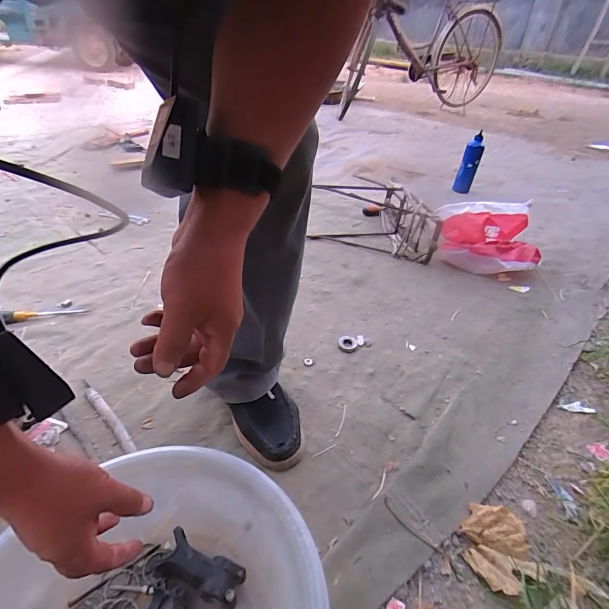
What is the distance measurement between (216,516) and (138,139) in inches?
75.16

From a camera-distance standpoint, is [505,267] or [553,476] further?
[505,267]

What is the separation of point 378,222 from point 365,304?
470 millimetres

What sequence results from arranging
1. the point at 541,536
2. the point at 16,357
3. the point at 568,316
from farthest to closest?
the point at 568,316 → the point at 541,536 → the point at 16,357

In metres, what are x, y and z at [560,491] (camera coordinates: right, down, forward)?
(0.382, 0.279, 0.574)

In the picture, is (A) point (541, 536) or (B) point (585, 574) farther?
(A) point (541, 536)

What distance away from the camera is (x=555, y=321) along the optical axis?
893mm

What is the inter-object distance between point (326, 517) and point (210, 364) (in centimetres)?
33.3

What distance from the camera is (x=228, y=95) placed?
31.2cm

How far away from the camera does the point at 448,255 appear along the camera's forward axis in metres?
1.104

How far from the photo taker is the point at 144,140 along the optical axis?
1901mm

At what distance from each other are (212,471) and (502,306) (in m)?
0.789

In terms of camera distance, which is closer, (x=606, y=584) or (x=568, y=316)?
(x=606, y=584)

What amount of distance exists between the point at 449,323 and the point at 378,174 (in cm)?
121.2

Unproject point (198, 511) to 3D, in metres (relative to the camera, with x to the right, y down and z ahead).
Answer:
(-0.131, 0.256, 0.477)

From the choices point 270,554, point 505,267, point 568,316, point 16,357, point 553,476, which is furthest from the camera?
point 505,267

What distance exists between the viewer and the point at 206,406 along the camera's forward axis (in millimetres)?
675

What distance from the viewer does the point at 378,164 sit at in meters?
1.997

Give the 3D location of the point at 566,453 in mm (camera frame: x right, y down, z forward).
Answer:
(422, 240, 621)

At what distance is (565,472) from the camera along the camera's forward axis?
591 millimetres

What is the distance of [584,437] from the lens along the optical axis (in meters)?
0.648

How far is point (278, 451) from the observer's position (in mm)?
573

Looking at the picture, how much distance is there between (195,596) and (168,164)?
461mm
